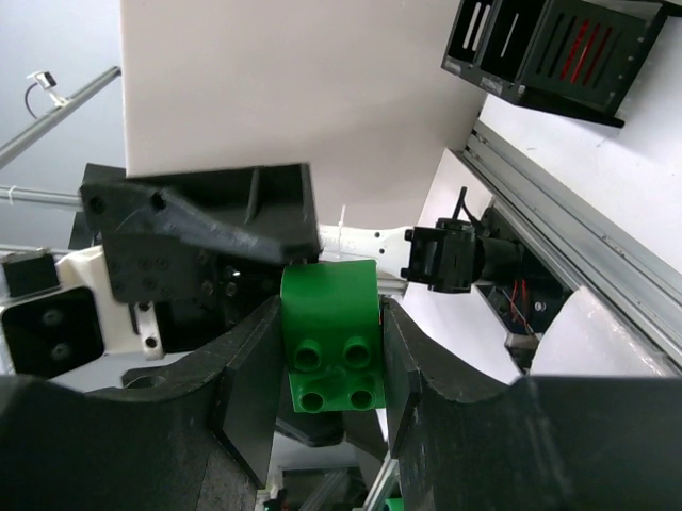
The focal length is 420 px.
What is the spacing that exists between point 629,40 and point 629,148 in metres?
0.097

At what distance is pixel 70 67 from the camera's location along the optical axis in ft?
5.559

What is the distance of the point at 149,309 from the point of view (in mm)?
208

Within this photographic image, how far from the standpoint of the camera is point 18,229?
6.602 feet

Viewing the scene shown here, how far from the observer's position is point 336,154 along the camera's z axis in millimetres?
737

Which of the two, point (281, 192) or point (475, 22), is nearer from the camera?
point (281, 192)

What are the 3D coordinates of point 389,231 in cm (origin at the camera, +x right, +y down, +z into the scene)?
(4.9, -2.6, 52.2)

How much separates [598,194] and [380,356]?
40.6cm

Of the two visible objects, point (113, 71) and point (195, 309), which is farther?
point (113, 71)

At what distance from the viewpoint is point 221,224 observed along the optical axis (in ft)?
0.479

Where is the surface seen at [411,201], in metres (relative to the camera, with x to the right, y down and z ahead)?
(0.120, -0.099, 0.817)

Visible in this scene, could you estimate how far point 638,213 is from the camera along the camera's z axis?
15.29 inches

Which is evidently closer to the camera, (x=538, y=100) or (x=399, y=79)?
(x=538, y=100)

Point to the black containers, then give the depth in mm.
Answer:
(554, 43), 364 mm

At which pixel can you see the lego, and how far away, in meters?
[330, 335], 0.130 meters

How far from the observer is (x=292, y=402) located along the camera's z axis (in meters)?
0.144

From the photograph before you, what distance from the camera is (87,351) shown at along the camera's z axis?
210 mm

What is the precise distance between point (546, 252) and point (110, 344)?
459mm
